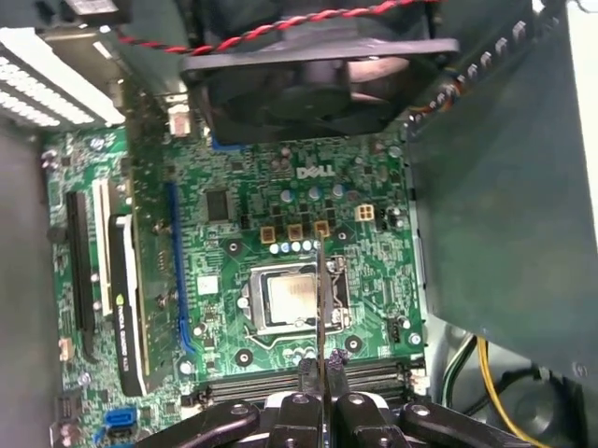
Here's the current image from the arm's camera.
please estimate depth for the socket @ (286, 299)
The estimated depth of the socket @ (286, 299) from the camera is 25 centimeters.
please estimate depth for pixel (309, 238)
The estimated depth of pixel (309, 238) from the camera is 25 centimeters.
please estimate depth for the expansion card @ (125, 299)
The estimated depth of the expansion card @ (125, 299) from the camera is 18 centimeters.
please estimate depth for pixel (362, 382)
The estimated depth of pixel (362, 382) from the camera is 25 centimeters.
